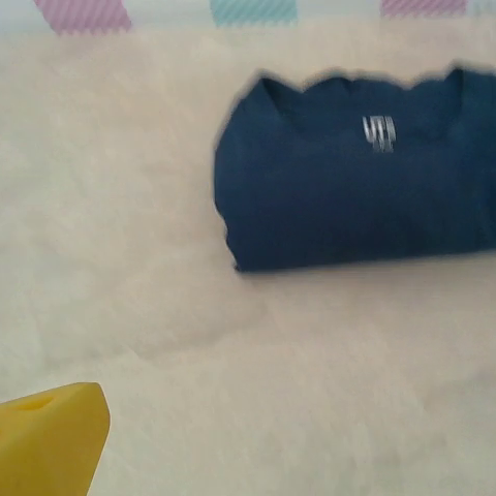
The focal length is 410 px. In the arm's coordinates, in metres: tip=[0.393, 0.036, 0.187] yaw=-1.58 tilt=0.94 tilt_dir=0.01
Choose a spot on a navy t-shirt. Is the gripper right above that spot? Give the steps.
Navy t-shirt: pixel (391, 207)
Spot straight below the gripper: (317, 438)
Error right in the image ≈ 0.051 m
Error up in the image ≈ 0.131 m
Image right, in the arm's axes = (cos(yaw), sin(yaw)) = (cos(-1.58), sin(-1.58)) = (-0.009, -1.000)
Image up, in the arm's axes = (-sin(yaw), cos(yaw)) = (1.000, -0.009)
Move = error right * image right + error up * image up = 0.051 * (-0.009, -1.000) + 0.131 * (1.000, -0.009) = (0.131, -0.052) m
Goal = tip + move = (0.393, 0.036) + (0.131, -0.052) = (0.524, -0.016) m
Length of the move = sqrt(0.131^2 + (-0.052)^2) = 0.141 m
Lined up (within 0.02 m)? 0.141 >= 0.02, so no
